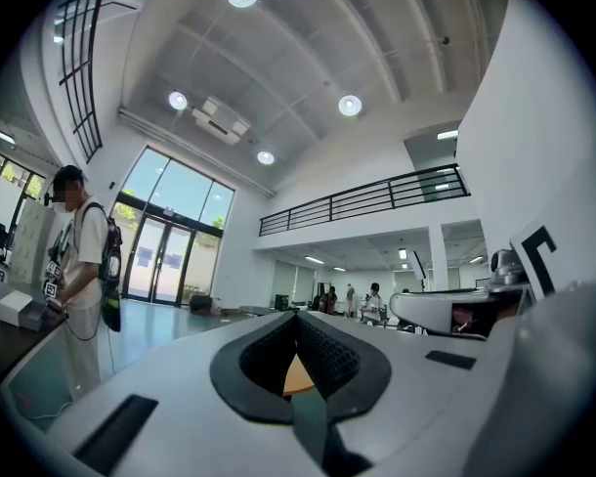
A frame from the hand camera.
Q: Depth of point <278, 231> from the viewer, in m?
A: Point <278, 231> appears at a camera distance of 4.730 m.
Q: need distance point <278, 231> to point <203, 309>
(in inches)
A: The distance of point <278, 231> from point <203, 309> is about 127.6 in.
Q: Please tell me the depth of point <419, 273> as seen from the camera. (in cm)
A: The range from the camera to point <419, 273> is 153.0 cm.
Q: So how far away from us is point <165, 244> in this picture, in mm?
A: Measured from the camera, point <165, 244> is 3236 mm away.
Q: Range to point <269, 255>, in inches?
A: In this image, the depth of point <269, 255> is roughly 224.4 in.
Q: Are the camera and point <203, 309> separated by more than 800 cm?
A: no
